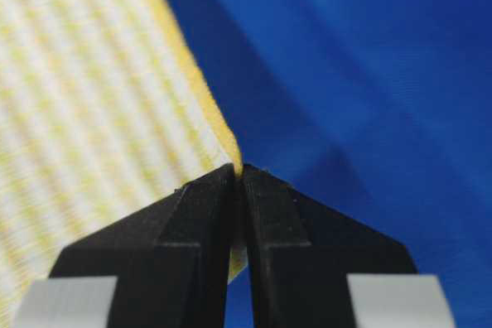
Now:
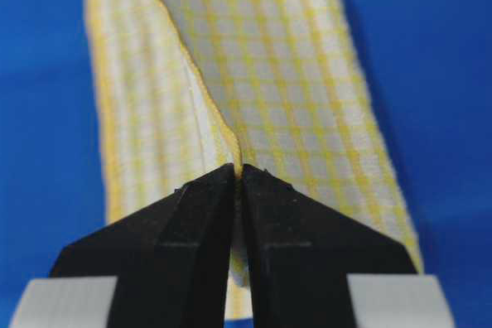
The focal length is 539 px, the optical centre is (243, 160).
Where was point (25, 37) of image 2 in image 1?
out of view
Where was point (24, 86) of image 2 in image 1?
out of view
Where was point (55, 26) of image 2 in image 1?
out of view
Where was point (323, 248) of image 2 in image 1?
on the gripper
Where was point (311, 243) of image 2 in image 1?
on the gripper
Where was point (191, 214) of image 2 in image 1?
on the gripper
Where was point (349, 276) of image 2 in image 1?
on the gripper
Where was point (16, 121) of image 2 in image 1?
out of view
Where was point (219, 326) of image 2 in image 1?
on the gripper
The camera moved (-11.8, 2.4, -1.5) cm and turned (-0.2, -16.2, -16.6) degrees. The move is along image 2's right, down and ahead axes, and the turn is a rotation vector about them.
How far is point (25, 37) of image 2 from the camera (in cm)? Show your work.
Same point in image 1: out of view, so can't triangulate
Depth by eye ≈ 32.0 cm
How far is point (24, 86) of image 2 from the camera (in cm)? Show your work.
Same point in image 1: out of view, so can't triangulate
Depth by eye ≈ 30.8 cm
